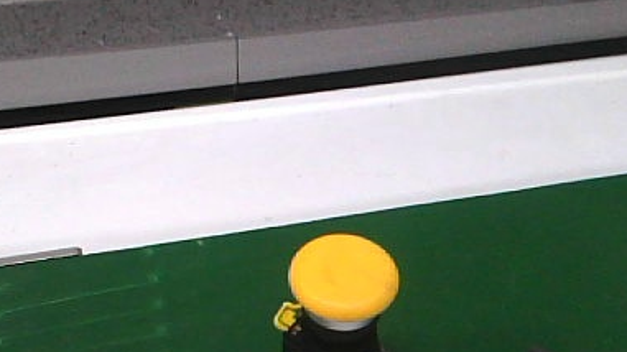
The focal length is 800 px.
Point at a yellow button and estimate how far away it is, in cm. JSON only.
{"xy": [344, 278], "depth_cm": 28.9}
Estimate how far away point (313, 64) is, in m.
0.571
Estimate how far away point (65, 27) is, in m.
0.510
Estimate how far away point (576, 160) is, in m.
0.518
